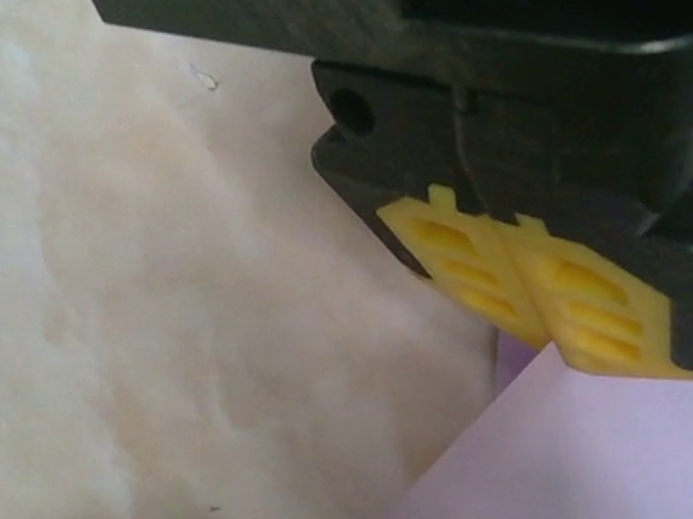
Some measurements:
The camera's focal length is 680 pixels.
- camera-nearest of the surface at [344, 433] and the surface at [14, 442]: surface at [14, 442]
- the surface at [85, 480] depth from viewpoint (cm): 11.8
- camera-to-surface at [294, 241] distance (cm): 15.1
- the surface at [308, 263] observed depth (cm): 15.0
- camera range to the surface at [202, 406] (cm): 13.0
